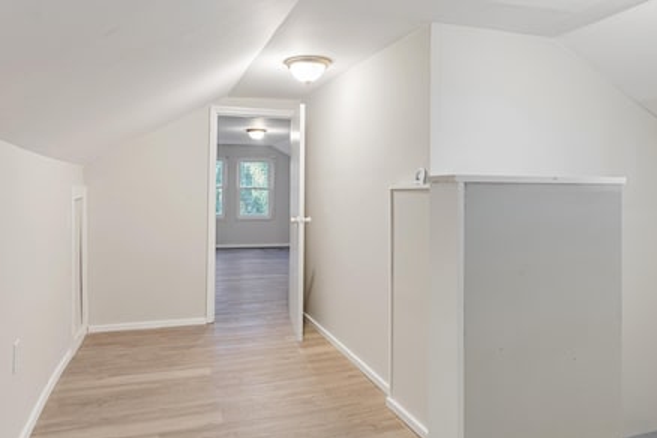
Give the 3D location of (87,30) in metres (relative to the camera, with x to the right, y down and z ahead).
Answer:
(-0.65, -0.51, 1.21)

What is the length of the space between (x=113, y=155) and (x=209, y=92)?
3.75ft

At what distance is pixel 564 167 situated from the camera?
8.90 feet

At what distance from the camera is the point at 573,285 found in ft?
4.67

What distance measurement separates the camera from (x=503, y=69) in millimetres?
2545

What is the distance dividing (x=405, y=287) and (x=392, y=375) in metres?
0.54

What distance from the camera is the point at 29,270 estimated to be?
219 cm

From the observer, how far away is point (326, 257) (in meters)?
3.97

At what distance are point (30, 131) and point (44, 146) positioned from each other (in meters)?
0.44

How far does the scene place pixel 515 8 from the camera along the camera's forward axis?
7.27 feet

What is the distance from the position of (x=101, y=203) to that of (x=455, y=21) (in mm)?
3100

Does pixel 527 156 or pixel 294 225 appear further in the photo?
pixel 294 225

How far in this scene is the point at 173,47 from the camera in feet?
5.90

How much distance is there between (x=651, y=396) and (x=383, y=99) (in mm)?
2555

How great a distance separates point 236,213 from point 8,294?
801 cm

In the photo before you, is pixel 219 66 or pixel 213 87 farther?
pixel 213 87

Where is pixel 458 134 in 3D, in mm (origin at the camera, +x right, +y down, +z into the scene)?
(679, -448, 2431)

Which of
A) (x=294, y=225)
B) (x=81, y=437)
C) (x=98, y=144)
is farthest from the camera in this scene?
(x=294, y=225)

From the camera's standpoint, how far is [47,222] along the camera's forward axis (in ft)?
8.36

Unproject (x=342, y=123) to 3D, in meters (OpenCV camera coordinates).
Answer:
(0.10, -0.73, 3.51)

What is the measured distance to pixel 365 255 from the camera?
10.5 feet

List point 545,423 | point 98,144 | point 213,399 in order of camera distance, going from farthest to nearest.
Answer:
1. point 98,144
2. point 213,399
3. point 545,423

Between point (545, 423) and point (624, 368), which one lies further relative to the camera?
point (624, 368)
